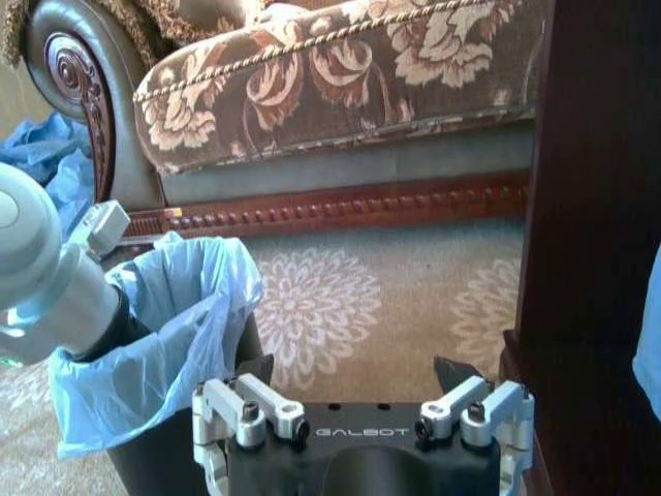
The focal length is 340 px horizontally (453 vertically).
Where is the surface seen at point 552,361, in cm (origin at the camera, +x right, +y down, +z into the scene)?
(32.4, 11.9, 49.5)

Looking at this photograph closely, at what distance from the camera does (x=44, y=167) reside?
1315 mm

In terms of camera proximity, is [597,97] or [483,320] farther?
[483,320]

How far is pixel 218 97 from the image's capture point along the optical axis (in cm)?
76.9

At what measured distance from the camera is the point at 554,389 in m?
0.462

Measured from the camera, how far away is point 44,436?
65.1 centimetres

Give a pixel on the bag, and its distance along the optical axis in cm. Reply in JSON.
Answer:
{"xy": [166, 331], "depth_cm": 35.4}

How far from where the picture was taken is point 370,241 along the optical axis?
1005 mm

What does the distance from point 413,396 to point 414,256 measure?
0.378 metres

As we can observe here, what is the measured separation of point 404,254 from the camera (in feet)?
3.032

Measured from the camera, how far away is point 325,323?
0.772 m

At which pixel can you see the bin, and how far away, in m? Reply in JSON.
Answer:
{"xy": [151, 463], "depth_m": 0.391}

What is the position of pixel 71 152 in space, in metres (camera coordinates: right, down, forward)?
(-1.093, -0.317, 1.392)

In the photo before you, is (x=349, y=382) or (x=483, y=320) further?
(x=483, y=320)

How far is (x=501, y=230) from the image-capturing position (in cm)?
92.0

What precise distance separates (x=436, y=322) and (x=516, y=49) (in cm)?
43.1

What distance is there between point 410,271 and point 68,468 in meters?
0.763

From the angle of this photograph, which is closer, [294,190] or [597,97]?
[597,97]

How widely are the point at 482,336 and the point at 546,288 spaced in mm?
195
